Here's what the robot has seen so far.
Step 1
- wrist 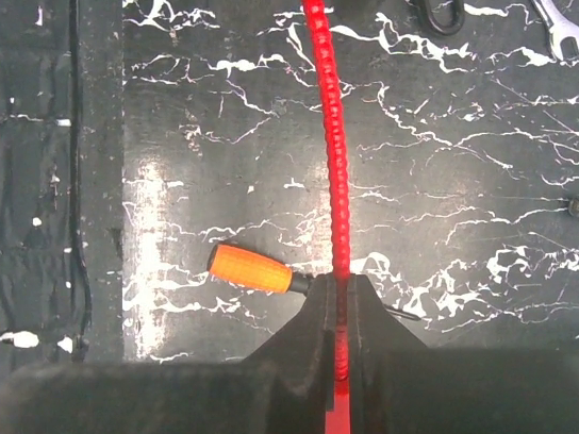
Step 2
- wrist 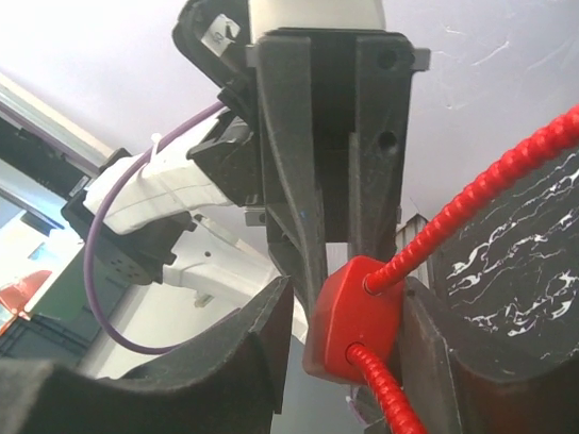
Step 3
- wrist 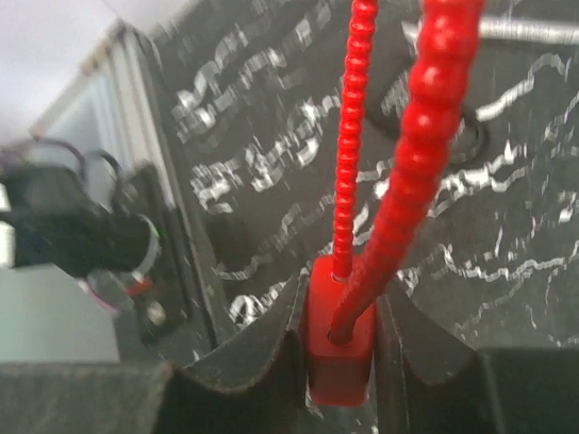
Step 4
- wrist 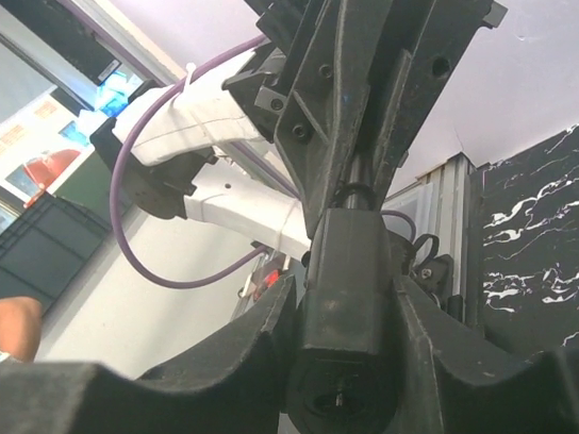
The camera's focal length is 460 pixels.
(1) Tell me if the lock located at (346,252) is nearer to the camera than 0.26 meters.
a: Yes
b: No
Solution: a
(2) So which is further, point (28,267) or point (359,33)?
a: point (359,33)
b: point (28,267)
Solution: b
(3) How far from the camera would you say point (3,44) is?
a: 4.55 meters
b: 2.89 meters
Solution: b
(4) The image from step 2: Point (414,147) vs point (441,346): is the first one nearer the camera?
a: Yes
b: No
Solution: b
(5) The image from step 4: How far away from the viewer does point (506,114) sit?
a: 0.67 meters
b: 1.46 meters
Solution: a
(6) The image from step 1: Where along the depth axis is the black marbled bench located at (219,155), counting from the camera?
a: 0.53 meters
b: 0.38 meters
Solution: b
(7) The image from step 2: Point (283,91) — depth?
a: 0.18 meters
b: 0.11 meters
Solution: a
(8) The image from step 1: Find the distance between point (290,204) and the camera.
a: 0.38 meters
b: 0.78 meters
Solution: a
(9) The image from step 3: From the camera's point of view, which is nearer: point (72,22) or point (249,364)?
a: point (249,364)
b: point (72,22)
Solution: a
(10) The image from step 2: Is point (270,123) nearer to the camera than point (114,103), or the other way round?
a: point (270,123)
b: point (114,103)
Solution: a
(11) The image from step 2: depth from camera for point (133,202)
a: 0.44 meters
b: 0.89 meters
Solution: a
